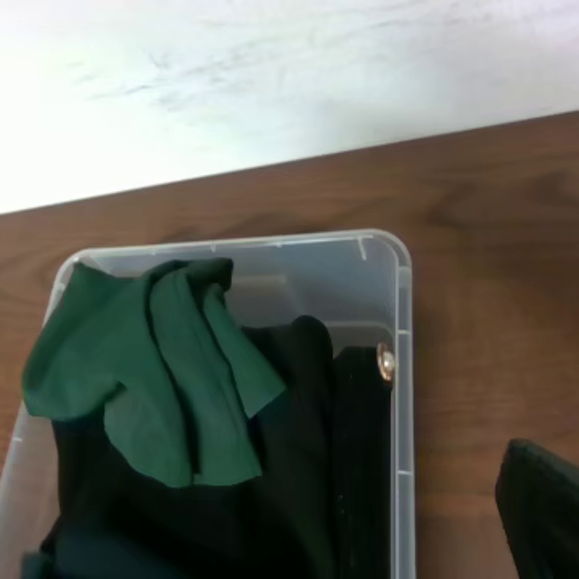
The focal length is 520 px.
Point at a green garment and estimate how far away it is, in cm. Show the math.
Location: (142, 353)
Opposite edges: (149, 273), (156, 478)
Span in pixels = √((156 - 149)² + (478 - 273)²) = 205 px
Real span ≈ 13.5 cm
Depth = focal length · real span / span in pixels = 520 · 13.5 / 205 = 34.2 cm
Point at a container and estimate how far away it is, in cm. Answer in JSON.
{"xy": [332, 275], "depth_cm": 39.4}
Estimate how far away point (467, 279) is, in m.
0.448
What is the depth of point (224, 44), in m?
0.435
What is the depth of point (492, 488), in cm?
37.8
